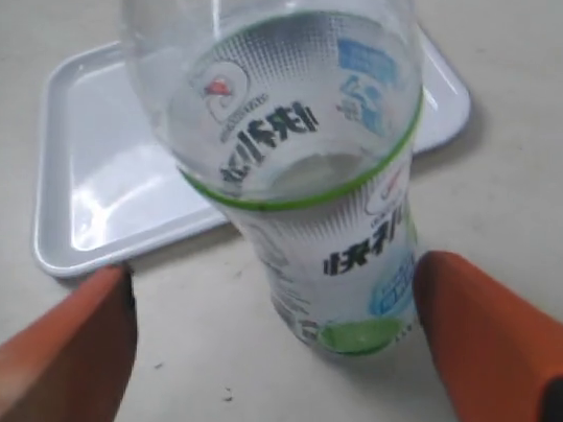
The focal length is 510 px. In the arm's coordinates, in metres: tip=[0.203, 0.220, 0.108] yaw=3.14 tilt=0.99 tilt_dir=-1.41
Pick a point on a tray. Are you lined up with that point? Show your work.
Tray: at (91, 192)
Spot straight below the gripper: (346, 410)
Error right in the picture: about -0.156 m
Error up in the picture: about 0.136 m
Picture right, in the arm's axes = (cos(yaw), sin(yaw)) = (cos(3.14), sin(3.14)) = (-1.000, 0.002)
Picture up, in the arm's axes = (-sin(yaw), cos(yaw)) = (-0.002, -1.000)
Move = error right * picture right + error up * picture up = -0.156 * (-1.000, 0.002) + 0.136 * (-0.002, -1.000) = (0.156, -0.136) m
Target = tip + move = (0.203, 0.220) + (0.156, -0.136) = (0.359, 0.084) m
Length of the move = sqrt(0.156^2 + (-0.136)^2) = 0.207 m
Lined up (within 0.02 m)? 0.207 >= 0.02, so no
